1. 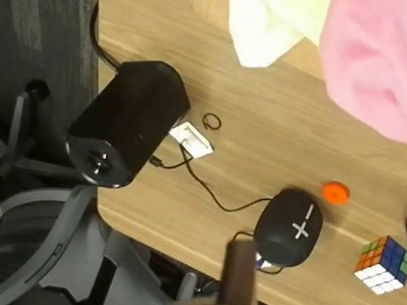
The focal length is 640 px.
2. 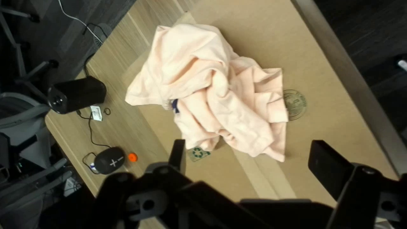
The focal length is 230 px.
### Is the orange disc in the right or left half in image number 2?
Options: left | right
left

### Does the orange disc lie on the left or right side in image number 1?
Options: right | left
right

